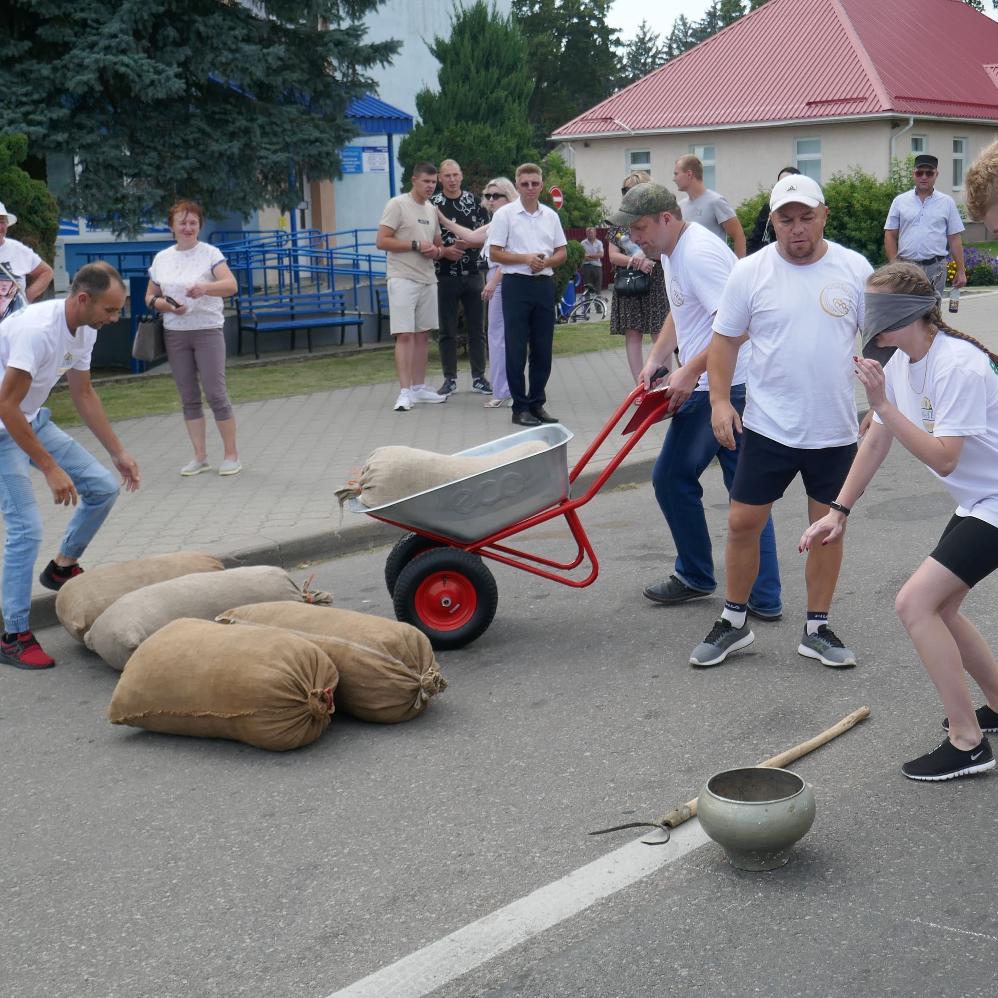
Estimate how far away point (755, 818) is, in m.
3.898
